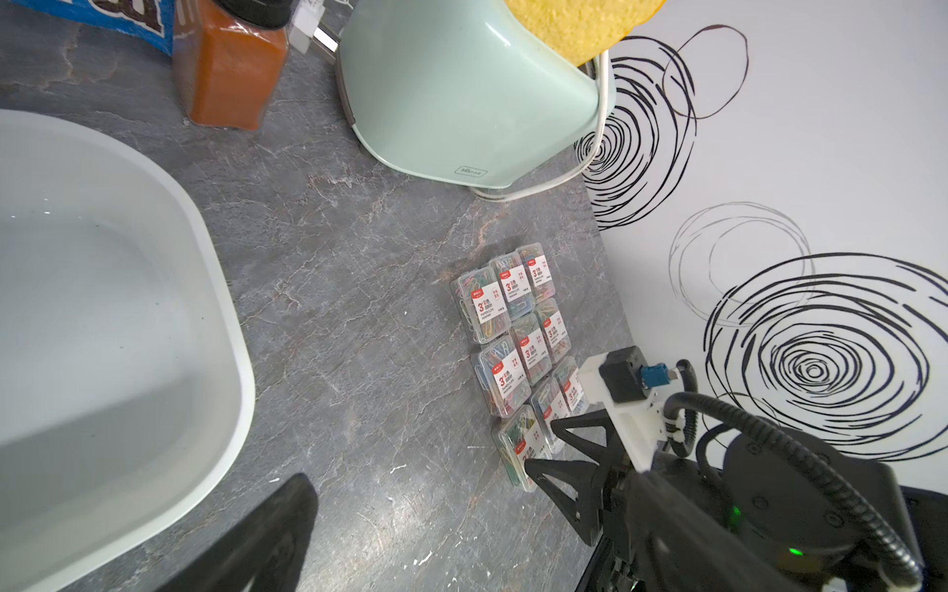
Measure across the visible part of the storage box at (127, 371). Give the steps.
Real span ≈ 15.6 cm
Opposite edges: (127, 146), (127, 551)
Span in pixels = 551 − 146 = 405 px
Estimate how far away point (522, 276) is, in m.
0.398
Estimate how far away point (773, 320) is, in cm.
54.9
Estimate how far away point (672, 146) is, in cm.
58.8
